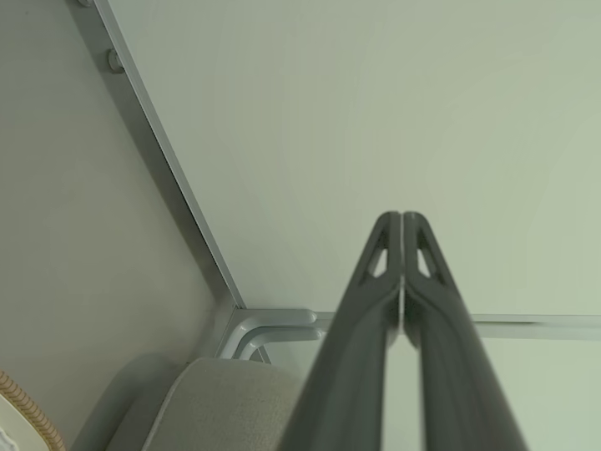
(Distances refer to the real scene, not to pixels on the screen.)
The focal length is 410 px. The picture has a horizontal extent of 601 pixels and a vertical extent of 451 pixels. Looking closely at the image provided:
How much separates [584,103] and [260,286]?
703mm

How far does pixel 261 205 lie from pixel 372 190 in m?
0.21

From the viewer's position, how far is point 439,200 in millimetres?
653

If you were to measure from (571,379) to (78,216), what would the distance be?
1.06 meters

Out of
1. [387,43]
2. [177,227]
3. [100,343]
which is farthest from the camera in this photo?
[177,227]

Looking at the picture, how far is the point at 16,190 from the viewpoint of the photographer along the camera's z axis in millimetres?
572

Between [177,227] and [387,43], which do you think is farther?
[177,227]

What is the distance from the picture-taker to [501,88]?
0.50m

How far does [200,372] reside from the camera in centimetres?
70.2

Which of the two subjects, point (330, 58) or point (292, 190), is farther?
point (292, 190)

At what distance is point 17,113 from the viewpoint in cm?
57.0

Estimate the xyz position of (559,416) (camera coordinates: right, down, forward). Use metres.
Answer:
(0.696, 0.526, 0.998)

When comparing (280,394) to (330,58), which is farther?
(280,394)

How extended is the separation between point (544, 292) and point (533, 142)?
1.149ft

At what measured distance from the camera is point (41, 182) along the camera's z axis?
60.5 cm

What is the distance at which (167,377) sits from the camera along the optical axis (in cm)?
71.2

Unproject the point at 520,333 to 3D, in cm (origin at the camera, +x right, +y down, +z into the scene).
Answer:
(47.4, 23.8, 81.4)

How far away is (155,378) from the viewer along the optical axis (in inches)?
32.52

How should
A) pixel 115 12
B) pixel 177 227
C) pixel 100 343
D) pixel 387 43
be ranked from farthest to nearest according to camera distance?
1. pixel 177 227
2. pixel 100 343
3. pixel 115 12
4. pixel 387 43

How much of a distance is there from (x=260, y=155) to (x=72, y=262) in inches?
12.08

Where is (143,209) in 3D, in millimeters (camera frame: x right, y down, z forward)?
(-270, -31, 790)

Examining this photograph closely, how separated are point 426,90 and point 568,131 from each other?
0.704 ft

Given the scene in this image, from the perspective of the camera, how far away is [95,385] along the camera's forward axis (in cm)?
69.3
